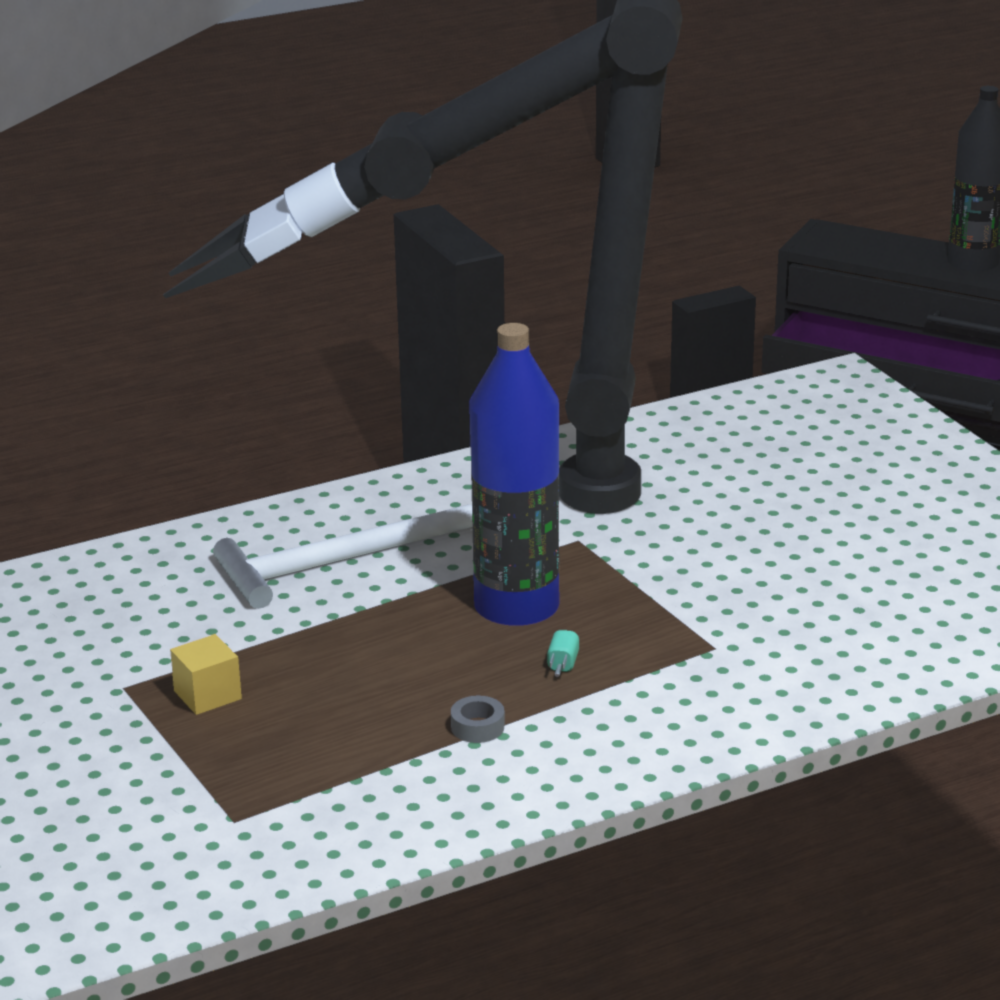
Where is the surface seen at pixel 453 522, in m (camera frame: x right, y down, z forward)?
(-0.050, 0.024, 2.477)

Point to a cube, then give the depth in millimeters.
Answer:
(205, 674), 2181 millimeters

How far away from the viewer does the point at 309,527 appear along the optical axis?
250.7 centimetres

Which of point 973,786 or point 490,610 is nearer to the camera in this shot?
point 490,610

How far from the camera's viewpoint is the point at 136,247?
5.265m

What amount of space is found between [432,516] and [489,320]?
1308 millimetres

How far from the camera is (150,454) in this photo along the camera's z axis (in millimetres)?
4383

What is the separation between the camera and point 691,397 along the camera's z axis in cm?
276.7

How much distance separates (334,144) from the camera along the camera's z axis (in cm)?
582.9

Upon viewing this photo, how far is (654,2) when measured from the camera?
2.256 m

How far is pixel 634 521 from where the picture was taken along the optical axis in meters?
2.508

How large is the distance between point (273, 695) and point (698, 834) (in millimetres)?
1259

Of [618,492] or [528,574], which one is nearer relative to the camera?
[528,574]

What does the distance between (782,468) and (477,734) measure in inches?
24.87

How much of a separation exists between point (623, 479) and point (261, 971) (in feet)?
3.229

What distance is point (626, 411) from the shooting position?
8.074 feet

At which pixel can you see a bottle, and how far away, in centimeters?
(515,486), 224.6 centimeters

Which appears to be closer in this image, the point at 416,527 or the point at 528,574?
the point at 528,574

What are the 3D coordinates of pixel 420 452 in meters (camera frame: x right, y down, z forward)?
(-0.139, -0.083, 4.002)
